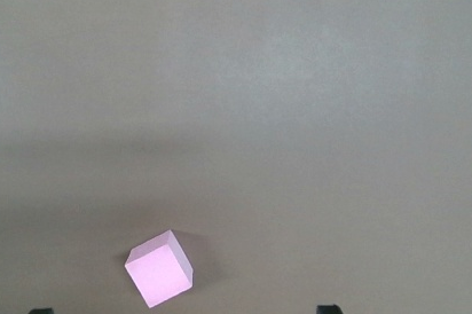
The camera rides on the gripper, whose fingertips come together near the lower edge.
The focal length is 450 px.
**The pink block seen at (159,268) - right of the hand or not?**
No.

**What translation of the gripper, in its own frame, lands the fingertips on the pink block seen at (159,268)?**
5.4 cm left, 12.3 cm down, 35.6 cm forward.

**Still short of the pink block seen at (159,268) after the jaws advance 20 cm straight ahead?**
Yes.

